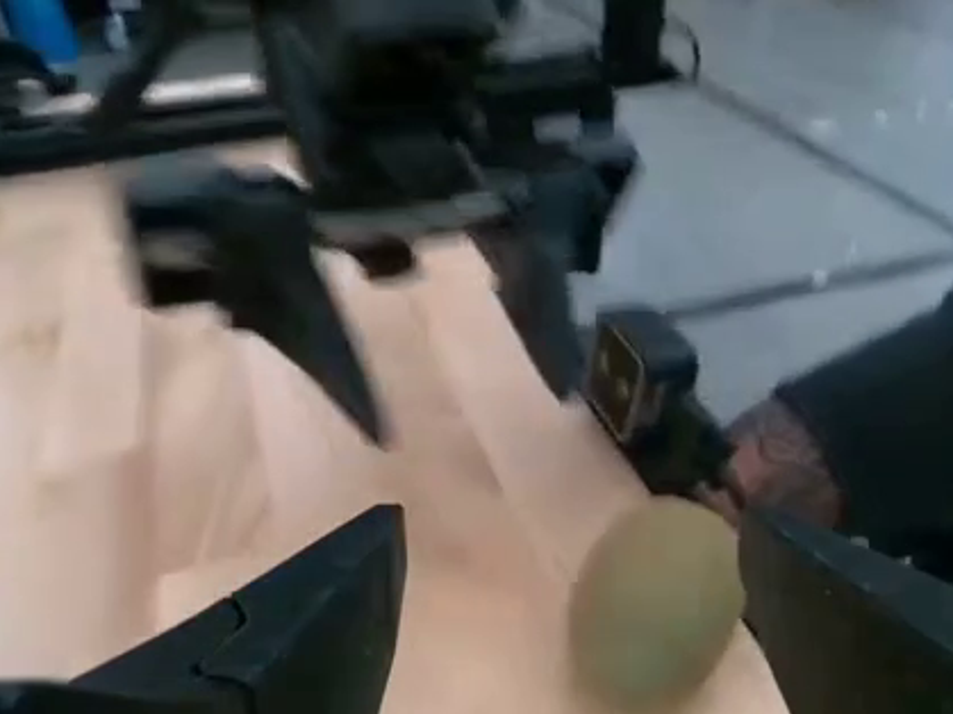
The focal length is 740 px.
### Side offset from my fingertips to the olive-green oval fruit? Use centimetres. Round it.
3 cm to the right

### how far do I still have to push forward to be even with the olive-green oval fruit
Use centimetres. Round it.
roughly 10 cm

